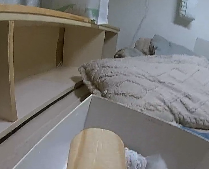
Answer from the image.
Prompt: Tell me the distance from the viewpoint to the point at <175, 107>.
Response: Its depth is about 57.8 cm.

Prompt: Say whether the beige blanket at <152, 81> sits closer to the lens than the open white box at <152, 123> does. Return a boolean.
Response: false

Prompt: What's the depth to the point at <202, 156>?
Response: It's about 28.4 cm away.

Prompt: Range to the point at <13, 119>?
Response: 37.9 cm, roughly.

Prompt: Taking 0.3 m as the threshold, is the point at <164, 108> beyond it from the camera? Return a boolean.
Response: true

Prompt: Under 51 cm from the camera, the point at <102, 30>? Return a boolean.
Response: false

